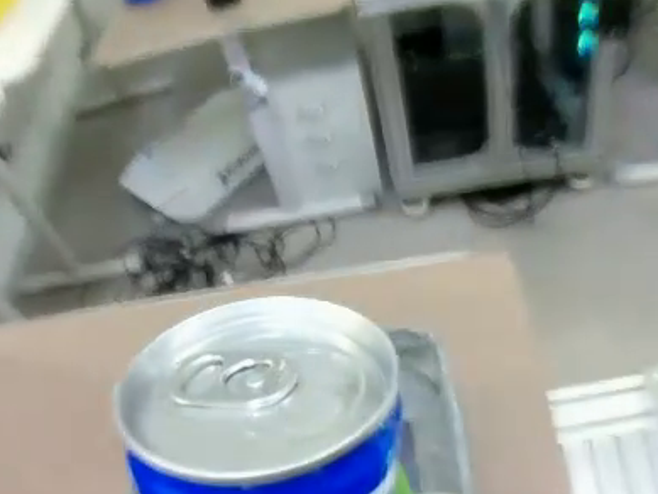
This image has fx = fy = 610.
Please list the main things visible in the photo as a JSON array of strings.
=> ["can with a pull tab", "tabletop", "tangled cables", "white drawer unit", "cabinet with dark door panels", "floor"]
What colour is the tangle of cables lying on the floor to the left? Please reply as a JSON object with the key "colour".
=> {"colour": "black"}
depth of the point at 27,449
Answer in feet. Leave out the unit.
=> 1.6
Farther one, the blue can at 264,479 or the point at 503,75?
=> point at 503,75
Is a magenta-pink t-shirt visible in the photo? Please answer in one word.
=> No
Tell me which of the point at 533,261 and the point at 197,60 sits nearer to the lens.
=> point at 533,261
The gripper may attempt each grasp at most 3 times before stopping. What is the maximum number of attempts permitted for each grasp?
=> Each grasp may be attempted at most 3 times.
